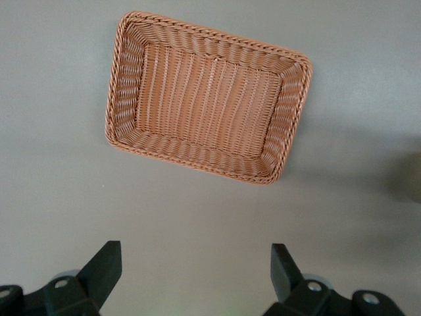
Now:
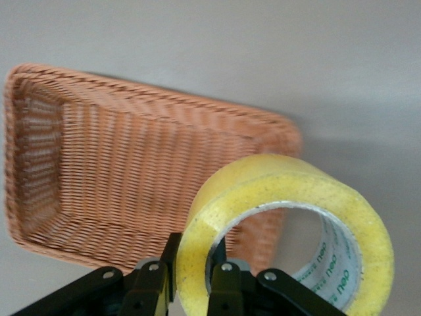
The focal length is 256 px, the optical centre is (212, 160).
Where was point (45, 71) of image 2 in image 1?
[148, 17]
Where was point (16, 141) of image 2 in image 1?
[119, 68]
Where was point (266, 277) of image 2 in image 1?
on the gripper
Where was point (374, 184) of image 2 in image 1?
[356, 110]
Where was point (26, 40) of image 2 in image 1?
out of view
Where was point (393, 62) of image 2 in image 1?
[372, 25]
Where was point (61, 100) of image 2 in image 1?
[145, 42]
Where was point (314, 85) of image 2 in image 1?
[320, 40]
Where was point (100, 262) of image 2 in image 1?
[171, 157]
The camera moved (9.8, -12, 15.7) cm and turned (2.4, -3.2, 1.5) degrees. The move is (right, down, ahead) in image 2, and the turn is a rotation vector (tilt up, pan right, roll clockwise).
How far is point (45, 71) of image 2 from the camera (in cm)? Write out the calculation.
In image 1: (148, 17)
Lens distortion: small
Without the rotation = (148, 17) rotated by (-2.4, 3.2, -1.5) degrees = (161, 34)
Shift in x = 161 - 45 = 116 px
Pixels from centre = 161 - 212 = -51 px
Depth = (focal length * move right - pixels from centre * move ahead) / shift = (256 * 9.8 - (-51) * 15.7) / 116 = (2508.8 - (-800.7)) / 116 = 3309.5 / 116 = 28.5 cm
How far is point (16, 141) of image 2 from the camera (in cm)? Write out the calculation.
In image 1: (119, 68)
Lens distortion: small
Without the rotation = (119, 68) rotated by (-2.4, 3.2, -1.5) degrees = (134, 84)
Shift in x = 134 - 16 = 118 px
Pixels from centre = 134 - 212 = -78 px
Depth = (focal length * move right - pixels from centre * move ahead) / shift = (256 * 9.8 - (-78) * 15.7) / 118 = (2508.8 - (-1224.6)) / 118 = 3733.4 / 118 = 31.6 cm
